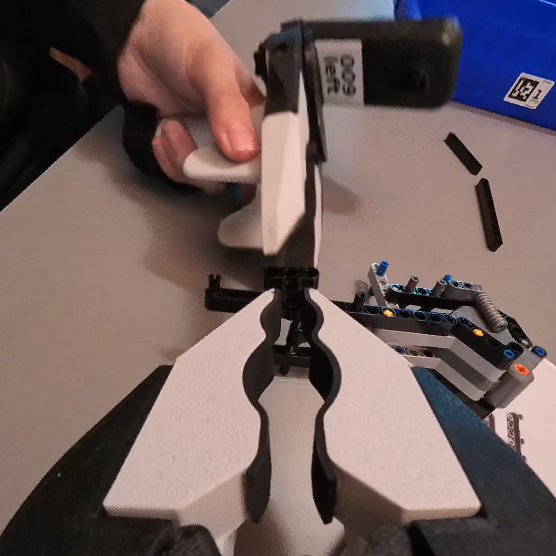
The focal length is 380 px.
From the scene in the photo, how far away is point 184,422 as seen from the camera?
76 mm

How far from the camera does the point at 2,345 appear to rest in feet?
0.595

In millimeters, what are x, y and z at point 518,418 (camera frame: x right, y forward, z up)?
(136, 204, -80)

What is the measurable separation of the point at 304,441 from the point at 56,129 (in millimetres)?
316

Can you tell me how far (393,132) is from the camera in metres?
0.387

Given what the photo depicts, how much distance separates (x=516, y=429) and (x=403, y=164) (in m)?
0.241

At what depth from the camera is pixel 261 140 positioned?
19.1 centimetres

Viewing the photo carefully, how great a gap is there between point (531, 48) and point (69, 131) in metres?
0.448

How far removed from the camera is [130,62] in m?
0.252

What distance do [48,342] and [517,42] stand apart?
0.489 metres

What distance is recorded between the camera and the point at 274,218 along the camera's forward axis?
157 mm

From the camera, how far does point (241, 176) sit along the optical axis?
7.15 inches

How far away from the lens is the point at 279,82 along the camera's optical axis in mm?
184

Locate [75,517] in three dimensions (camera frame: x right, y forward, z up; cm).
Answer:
(-3.3, 5.9, -3.9)

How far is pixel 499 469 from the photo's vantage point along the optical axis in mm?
65

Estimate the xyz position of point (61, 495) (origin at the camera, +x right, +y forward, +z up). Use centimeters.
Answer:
(-3.7, 6.2, -3.7)
